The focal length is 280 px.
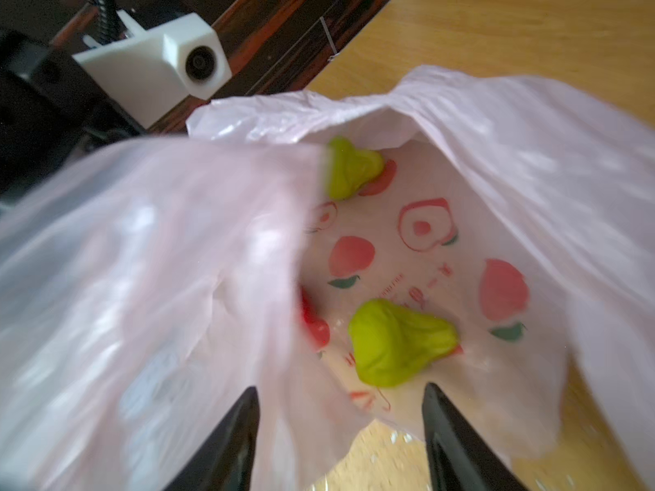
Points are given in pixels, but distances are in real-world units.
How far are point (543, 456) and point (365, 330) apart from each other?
14.5 centimetres

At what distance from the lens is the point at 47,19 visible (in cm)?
39.4

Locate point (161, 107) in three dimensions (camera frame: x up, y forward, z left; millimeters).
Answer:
(80, 172, 102)

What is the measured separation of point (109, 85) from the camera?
0.480 ft

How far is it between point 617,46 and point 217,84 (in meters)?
0.414

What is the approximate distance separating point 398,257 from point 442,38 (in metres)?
0.355

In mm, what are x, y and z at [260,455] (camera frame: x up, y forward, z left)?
(-137, 195, 47)

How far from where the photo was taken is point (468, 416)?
8.51 inches

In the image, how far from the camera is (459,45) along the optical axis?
39.9 cm

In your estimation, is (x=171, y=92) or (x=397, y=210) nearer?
(x=171, y=92)

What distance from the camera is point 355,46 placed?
0.527 meters

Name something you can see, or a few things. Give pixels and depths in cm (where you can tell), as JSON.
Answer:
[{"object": "red fruit", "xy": [306, 309]}, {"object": "green fruit", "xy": [400, 344], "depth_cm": 22.2}]

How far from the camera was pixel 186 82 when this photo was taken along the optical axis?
0.168m

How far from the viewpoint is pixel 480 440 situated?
66 mm

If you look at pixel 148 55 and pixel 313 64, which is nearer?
pixel 148 55

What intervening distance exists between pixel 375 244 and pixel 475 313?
124 mm

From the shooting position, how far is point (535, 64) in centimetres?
32.3

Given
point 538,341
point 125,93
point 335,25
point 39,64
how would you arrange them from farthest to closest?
point 335,25 → point 538,341 → point 125,93 → point 39,64
